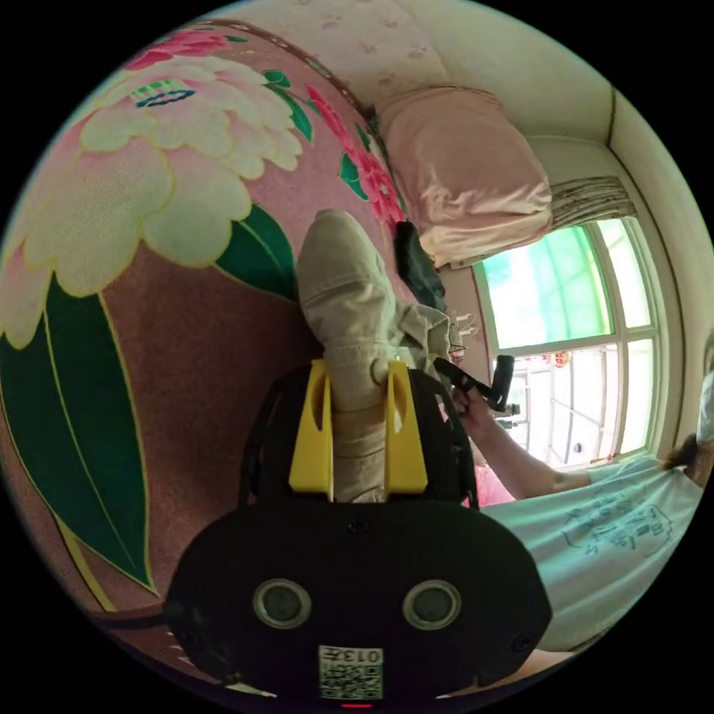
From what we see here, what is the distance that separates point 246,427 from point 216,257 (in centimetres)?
13.7

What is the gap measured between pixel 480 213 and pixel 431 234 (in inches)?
12.58

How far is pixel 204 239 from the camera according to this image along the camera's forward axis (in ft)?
0.405

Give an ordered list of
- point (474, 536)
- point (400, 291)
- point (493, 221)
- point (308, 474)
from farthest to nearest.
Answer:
point (493, 221)
point (400, 291)
point (308, 474)
point (474, 536)

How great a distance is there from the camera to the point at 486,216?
0.807 m

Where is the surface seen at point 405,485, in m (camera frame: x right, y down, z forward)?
(0.015, 0.040, 0.061)

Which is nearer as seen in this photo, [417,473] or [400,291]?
[417,473]

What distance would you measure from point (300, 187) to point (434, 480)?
0.372 meters

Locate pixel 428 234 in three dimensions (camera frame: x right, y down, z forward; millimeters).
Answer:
(326, -608, 853)

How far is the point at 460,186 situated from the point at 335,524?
3.904 ft

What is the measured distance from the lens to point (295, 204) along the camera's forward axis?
230mm

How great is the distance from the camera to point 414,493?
6.1 cm

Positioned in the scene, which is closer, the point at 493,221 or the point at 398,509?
the point at 398,509

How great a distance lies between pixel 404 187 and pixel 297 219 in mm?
865

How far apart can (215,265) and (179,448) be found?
135mm

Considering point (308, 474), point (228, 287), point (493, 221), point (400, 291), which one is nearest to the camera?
point (308, 474)

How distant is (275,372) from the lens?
0.565 ft

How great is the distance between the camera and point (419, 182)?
723 mm

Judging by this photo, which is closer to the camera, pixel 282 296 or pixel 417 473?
pixel 417 473

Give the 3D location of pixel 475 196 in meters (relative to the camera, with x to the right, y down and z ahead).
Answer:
(0.557, -0.800, 0.724)

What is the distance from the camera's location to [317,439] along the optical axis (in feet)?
0.247

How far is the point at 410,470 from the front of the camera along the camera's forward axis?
65 millimetres

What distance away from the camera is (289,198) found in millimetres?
220
